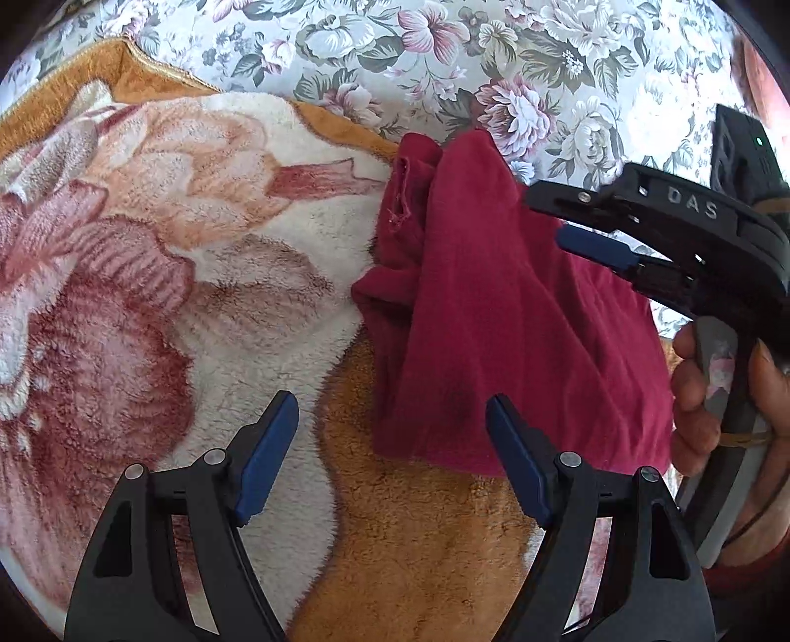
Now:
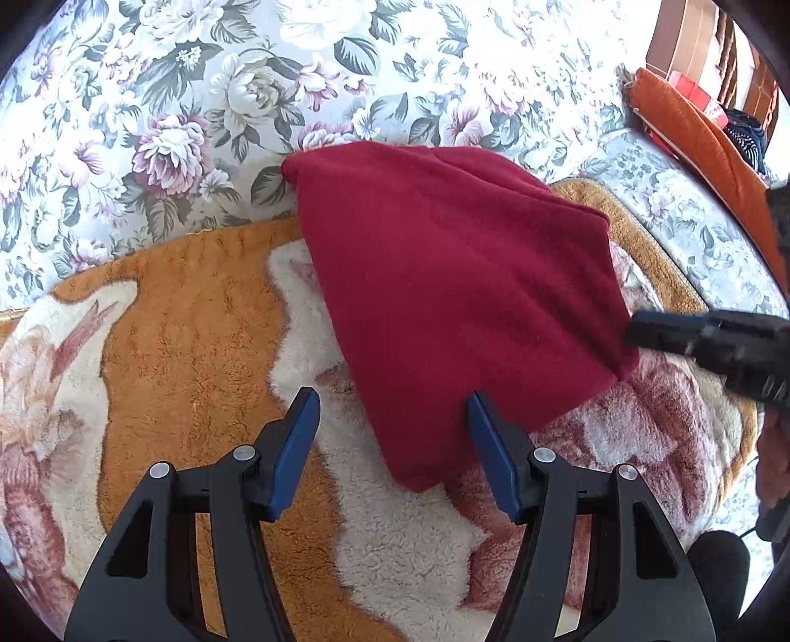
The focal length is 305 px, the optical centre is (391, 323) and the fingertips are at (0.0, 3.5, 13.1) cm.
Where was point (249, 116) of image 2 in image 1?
[578, 154]
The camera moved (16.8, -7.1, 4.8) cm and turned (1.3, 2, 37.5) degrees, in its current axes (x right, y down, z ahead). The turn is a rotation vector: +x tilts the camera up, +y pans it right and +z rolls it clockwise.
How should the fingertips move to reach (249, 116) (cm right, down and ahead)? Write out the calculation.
In image 1: (578, 154)
Lens distortion: too large to triangulate
Depth ≈ 20.3 cm
Right of the camera ≈ -12.6 cm
Down from the camera ≈ -18.4 cm
Offset = (right, down, depth) − fingertips = (-12.6, -18.4, 20.3) − (0.0, 3.5, 13.1) = (-12.6, -21.9, 7.2) cm
Between the fingers? no
